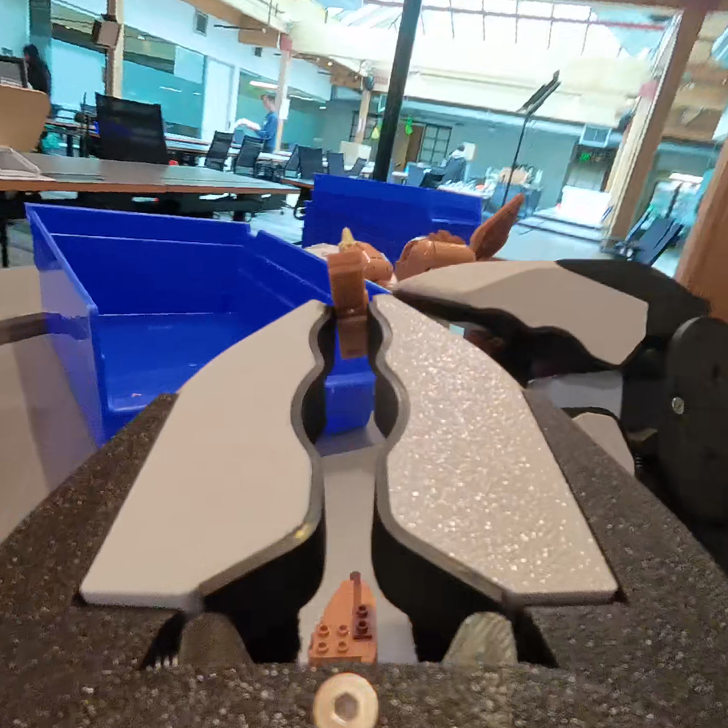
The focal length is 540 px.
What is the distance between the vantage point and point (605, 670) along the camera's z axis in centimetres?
5.8

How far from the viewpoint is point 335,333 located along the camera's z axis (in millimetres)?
124

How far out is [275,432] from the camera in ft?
0.284

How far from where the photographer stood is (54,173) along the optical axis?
6.210ft

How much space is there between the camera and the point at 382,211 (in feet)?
3.237

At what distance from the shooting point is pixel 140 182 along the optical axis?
2133 millimetres

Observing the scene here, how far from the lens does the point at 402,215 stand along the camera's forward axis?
0.962 metres

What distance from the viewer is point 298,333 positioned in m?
0.111

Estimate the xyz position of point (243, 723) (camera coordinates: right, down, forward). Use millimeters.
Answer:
(-11, 32, 50)

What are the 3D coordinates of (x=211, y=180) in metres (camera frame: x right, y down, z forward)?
(-0.814, -0.985, 2.772)

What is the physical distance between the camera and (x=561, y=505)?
0.076 metres
